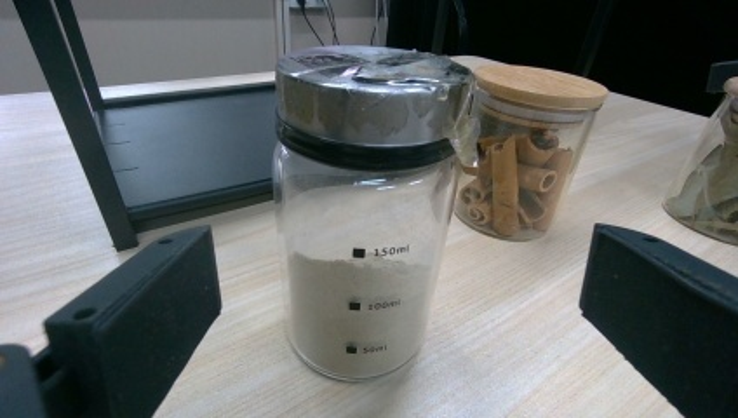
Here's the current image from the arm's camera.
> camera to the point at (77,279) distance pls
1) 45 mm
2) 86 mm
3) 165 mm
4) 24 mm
3)
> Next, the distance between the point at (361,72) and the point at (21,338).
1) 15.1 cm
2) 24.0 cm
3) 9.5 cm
1)
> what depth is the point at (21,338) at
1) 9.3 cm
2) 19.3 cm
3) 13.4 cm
3)
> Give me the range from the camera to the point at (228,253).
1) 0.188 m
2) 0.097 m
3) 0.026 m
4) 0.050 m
1)
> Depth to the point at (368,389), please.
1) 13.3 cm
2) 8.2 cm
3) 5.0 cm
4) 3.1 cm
1)
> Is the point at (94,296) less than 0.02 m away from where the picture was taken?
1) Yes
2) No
2)
